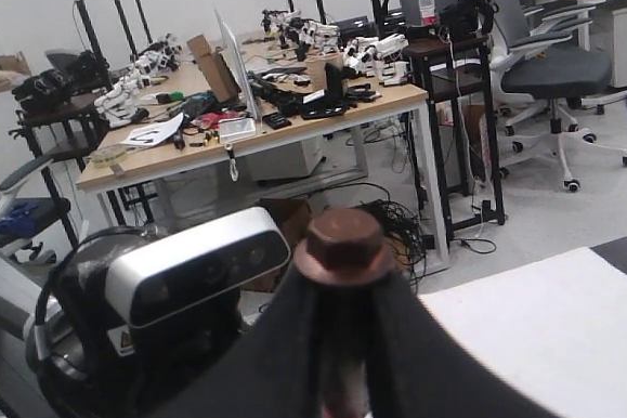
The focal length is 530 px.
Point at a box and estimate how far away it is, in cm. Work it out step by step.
Pixel: (212, 65)
Edge pixels: (196, 37), (232, 99)
Size in the image = sqrt((232 - 196)^2 + (99 - 37)^2) = 72 px
True size ≈ 28.1 cm
Distance from the camera = focal length * true size / size in the image = 530 * 28.1 / 72 = 206.8 cm
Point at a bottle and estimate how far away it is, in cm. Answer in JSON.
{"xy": [426, 1], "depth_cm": 225.8}
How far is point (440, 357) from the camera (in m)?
0.078
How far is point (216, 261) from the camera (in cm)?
23.0
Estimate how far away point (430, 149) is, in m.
2.032
